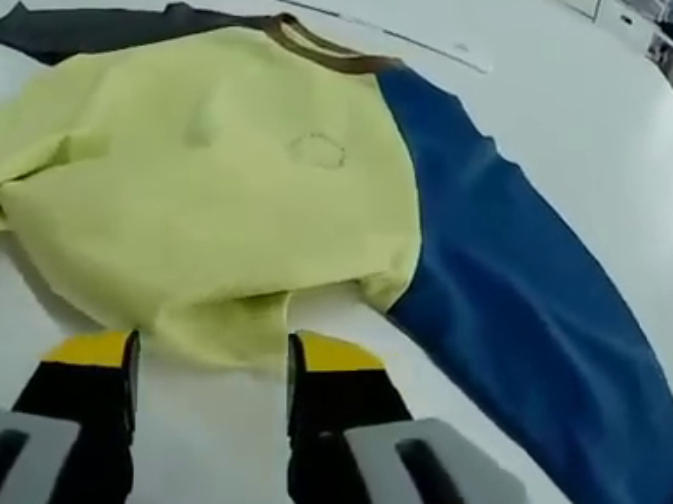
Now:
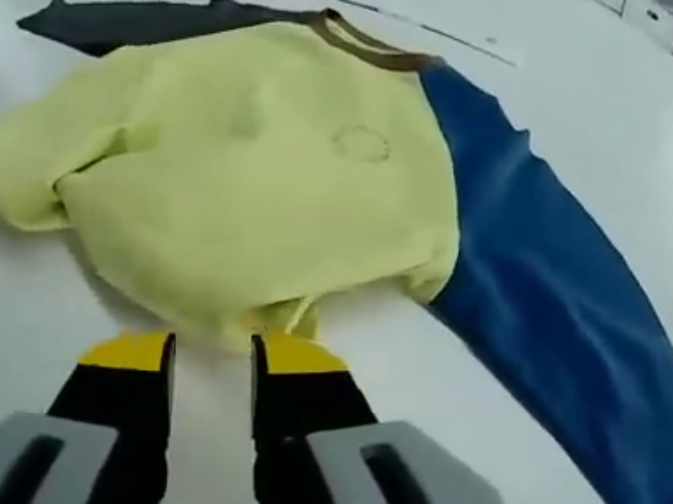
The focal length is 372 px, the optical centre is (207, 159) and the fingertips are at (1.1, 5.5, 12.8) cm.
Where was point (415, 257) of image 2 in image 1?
[373, 264]
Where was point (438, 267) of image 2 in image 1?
[397, 275]
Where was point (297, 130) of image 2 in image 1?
[252, 137]
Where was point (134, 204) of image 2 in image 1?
[83, 214]
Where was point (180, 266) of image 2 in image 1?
[129, 274]
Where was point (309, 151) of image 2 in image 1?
[264, 158]
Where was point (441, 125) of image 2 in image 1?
[401, 129]
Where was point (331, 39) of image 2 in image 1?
[286, 43]
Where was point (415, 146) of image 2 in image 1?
[374, 151]
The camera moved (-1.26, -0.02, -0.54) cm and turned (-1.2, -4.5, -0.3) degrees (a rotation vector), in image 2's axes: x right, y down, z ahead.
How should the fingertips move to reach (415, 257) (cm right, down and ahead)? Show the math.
Same point in image 1: (373, 264)
Lens distortion: too large to triangulate
Depth by eye ≈ 13.3 cm
Right of the camera ≈ 8.6 cm
Down from the camera ≈ 4.1 cm
From the fingertips = (right, down, depth) - fingertips = (8.6, 4.1, 13.3) - (1.1, 5.5, 12.8) = (7.5, -1.4, 0.5) cm
Between the fingers? no
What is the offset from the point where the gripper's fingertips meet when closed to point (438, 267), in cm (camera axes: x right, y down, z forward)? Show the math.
Same point in image 1: (397, 275)
Lens distortion: too large to triangulate
Depth by eye ≈ 13.4 cm
Right of the camera ≈ 10.0 cm
Down from the camera ≈ 4.7 cm
From the fingertips = (right, down, depth) - fingertips = (10.0, 4.7, 13.4) - (1.1, 5.5, 12.8) = (8.9, -0.8, 0.6) cm
Between the fingers? no
